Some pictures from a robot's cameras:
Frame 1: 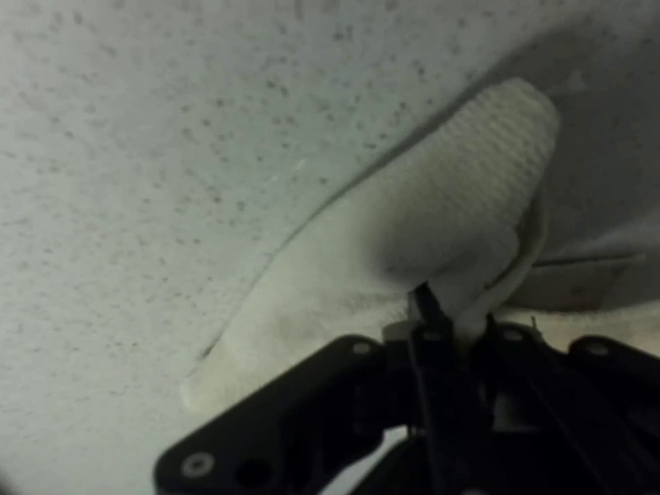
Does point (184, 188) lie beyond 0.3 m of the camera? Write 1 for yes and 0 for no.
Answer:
0
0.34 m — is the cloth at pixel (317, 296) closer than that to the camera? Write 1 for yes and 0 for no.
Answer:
1
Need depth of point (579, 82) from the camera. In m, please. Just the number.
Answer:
0.119
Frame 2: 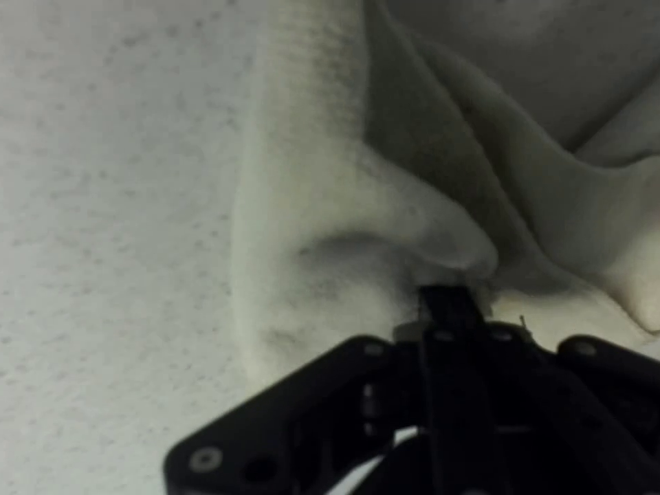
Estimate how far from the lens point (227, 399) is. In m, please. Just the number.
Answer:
0.200
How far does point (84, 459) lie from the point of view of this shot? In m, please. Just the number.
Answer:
0.208
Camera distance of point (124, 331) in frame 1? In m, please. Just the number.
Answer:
0.185
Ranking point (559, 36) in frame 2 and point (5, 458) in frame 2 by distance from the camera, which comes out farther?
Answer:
point (5, 458) in frame 2
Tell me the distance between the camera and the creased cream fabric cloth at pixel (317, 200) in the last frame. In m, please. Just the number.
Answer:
0.132
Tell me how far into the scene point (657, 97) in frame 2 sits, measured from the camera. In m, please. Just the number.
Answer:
0.135
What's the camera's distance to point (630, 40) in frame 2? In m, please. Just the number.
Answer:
0.124
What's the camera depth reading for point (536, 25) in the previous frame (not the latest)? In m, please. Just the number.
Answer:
0.107
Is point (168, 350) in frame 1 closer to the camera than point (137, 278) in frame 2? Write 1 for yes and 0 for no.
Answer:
0
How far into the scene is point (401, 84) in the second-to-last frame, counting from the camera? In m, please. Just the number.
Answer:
0.116
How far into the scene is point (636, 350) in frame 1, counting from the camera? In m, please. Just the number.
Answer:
0.118
